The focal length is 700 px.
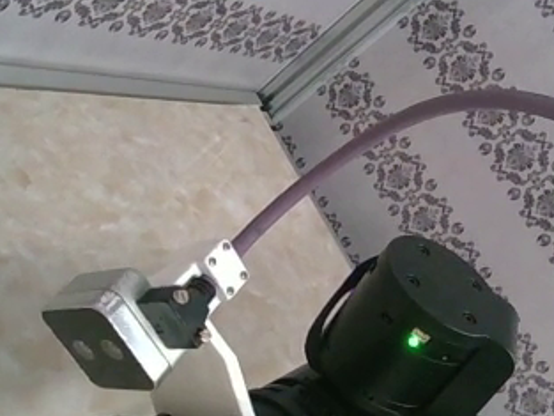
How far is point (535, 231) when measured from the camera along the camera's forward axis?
0.76 meters

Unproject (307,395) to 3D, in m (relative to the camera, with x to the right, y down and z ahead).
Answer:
(0.013, 0.083, 0.306)

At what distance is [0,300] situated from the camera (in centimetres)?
44.1

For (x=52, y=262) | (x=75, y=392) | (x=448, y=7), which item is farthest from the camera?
(x=448, y=7)

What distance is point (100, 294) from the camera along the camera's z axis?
9.66 inches

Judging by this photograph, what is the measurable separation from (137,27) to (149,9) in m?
0.02

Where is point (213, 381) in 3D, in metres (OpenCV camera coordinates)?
(-0.024, 0.066, 0.263)

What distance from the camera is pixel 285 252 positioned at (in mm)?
707

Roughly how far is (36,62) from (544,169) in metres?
0.52

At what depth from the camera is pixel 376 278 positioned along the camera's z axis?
288mm

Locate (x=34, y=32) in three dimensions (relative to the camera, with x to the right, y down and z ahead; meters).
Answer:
(-0.200, -0.145, 0.578)

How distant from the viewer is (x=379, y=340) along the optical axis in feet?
0.92

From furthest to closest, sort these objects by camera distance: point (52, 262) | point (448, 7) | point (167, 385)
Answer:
point (448, 7) > point (52, 262) > point (167, 385)

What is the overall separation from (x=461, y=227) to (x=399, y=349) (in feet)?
1.79

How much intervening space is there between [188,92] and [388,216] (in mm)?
284

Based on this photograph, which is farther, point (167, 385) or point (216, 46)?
point (216, 46)

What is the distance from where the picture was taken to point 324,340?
30.8 centimetres

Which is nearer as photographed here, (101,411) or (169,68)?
(101,411)

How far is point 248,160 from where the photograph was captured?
755 mm

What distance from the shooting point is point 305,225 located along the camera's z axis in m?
0.77

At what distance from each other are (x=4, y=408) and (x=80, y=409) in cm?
5.1

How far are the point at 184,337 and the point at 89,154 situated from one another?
362 mm
